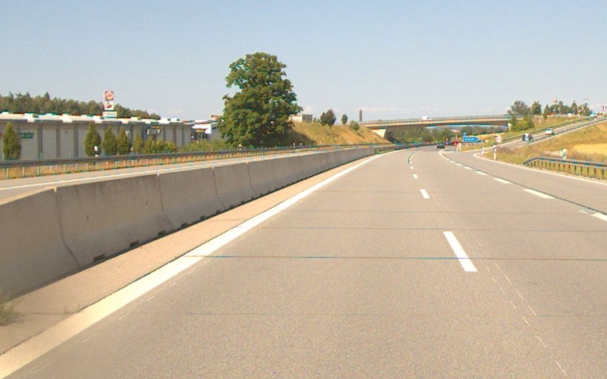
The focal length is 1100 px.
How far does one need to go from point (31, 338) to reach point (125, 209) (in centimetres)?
820

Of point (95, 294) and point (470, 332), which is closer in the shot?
point (470, 332)

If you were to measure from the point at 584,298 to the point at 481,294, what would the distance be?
3.47 ft

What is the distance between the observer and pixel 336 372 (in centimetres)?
754

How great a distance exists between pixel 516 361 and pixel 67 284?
6481 mm

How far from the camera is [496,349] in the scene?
826cm

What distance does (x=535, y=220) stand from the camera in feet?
71.6

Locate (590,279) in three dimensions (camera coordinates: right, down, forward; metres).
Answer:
(3.27, 0.99, 12.33)

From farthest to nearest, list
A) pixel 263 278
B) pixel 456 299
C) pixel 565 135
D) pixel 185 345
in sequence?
1. pixel 565 135
2. pixel 263 278
3. pixel 456 299
4. pixel 185 345

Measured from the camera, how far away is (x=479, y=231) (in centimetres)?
1895

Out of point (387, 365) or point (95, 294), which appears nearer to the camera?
point (387, 365)

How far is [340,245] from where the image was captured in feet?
54.2

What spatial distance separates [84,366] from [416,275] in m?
5.72

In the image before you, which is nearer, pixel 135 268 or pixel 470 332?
pixel 470 332

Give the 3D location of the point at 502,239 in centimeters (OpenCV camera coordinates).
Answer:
(320, 77, 1752)

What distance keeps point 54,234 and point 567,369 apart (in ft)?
26.3

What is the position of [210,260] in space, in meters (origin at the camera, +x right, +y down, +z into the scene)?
(-1.19, 0.88, 14.56)

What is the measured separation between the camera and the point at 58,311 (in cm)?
1040

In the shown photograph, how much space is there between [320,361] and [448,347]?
1.13m

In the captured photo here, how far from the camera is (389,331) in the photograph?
9003mm

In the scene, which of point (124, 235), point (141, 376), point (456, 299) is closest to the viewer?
point (141, 376)

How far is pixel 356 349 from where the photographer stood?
8283 mm

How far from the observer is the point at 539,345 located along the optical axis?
27.3 ft
